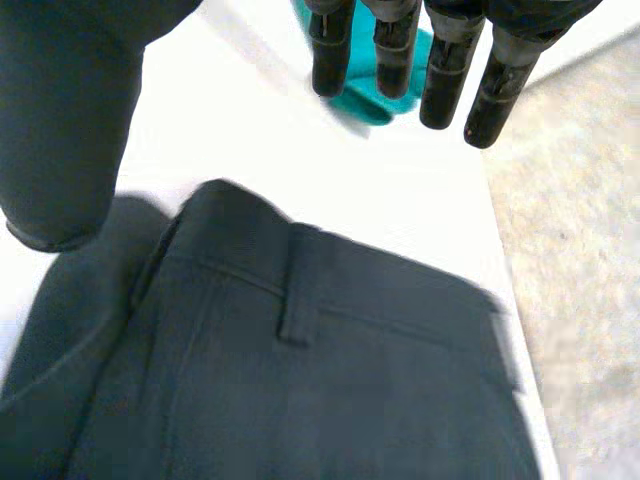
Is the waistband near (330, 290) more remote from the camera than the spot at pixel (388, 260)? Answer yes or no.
No
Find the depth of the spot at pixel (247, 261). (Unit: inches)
9.5 inches
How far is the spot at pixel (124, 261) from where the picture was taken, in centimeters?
18.7 centimeters
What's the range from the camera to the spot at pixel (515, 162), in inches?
30.6 inches
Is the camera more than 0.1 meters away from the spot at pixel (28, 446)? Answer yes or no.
Yes
